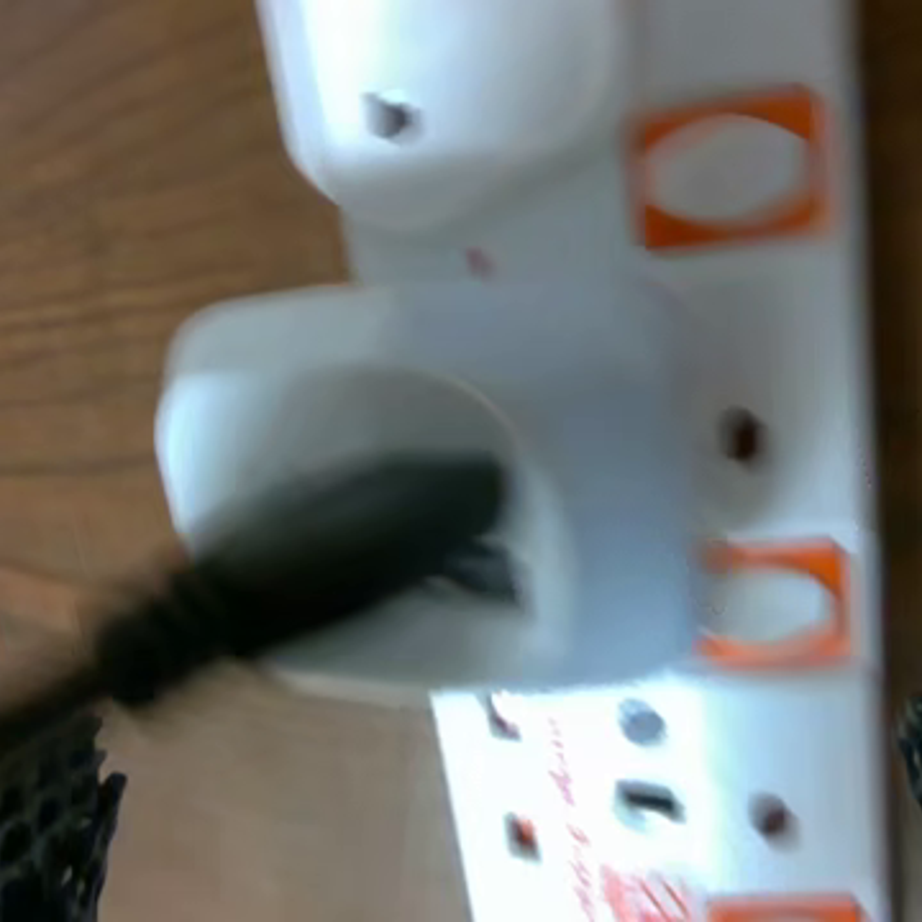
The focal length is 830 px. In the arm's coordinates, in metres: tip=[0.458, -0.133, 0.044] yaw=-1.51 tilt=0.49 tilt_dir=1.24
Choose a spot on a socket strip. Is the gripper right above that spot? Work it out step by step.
Socket strip: at (672, 797)
Going straight down, the gripper lands at: (618, 589)
Gap right in the picture: about 0.016 m
Gap up in the picture: about -0.020 m
Picture right, in the arm's axes = (cos(yaw), sin(yaw)) = (cos(-1.51), sin(-1.51)) = (0.061, -0.998)
Picture up, in the arm's axes = (-sin(yaw), cos(yaw)) = (0.998, 0.061)
Move = gap right * picture right + gap up * picture up = 0.016 * (0.061, -0.998) + (-0.020) * (0.998, 0.061) = (-0.019, -0.017) m
New position = tip + move = (0.458, -0.133) + (-0.019, -0.017) = (0.439, -0.150) m
Length of the move = sqrt((-0.019)^2 + (-0.017)^2) = 0.025 m
Lined up (within 0.02 m)? 0.025 >= 0.02, so no
